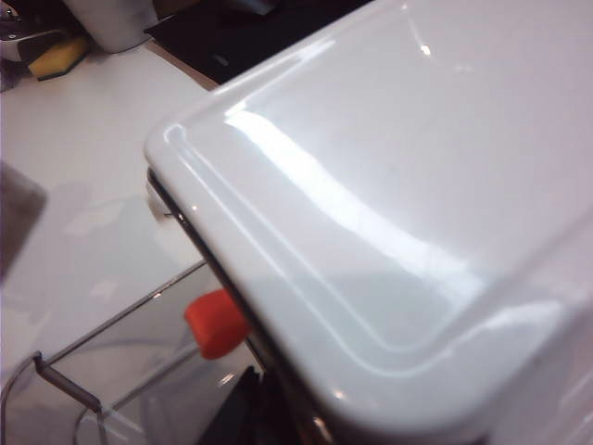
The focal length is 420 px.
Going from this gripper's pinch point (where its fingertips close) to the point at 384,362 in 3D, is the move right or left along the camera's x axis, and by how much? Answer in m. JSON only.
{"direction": "right", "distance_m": 0.023}

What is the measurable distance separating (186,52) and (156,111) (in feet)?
0.411

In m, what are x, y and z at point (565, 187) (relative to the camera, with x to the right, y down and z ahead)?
(0.052, -0.007, 0.084)

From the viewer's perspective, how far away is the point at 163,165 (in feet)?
0.407

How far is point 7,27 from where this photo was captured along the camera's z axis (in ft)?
2.617

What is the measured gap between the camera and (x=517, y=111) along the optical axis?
10.5 cm

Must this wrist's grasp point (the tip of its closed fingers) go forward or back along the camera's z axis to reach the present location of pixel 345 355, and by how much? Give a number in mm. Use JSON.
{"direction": "back", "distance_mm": 23}

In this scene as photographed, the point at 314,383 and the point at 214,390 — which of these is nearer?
the point at 314,383

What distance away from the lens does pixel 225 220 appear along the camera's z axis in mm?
103

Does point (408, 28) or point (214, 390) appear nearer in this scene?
point (408, 28)

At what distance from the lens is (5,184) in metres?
0.515

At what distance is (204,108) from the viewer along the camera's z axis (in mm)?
143

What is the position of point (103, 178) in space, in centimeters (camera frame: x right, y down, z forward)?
(-21.7, -4.7, 46.3)

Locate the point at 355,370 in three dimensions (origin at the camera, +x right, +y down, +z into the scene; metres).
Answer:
(0.009, 0.025, 0.071)

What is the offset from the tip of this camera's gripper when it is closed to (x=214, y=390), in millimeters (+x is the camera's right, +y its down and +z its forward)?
(-42, 63, 153)

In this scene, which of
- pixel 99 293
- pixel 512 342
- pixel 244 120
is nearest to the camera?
pixel 512 342

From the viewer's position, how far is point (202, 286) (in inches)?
12.14

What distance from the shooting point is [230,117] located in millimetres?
137

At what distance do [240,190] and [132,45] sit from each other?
0.794m

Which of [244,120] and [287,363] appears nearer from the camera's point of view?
[287,363]

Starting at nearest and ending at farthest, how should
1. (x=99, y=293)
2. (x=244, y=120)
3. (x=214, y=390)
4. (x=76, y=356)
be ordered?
(x=244, y=120) < (x=214, y=390) < (x=76, y=356) < (x=99, y=293)

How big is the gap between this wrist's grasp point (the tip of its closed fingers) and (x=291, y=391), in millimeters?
21

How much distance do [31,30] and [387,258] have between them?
0.984m

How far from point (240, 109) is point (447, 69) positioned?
0.216 feet

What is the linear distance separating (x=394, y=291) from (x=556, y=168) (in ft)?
0.145

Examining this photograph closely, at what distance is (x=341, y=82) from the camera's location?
0.137 meters

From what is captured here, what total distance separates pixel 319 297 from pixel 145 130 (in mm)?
495
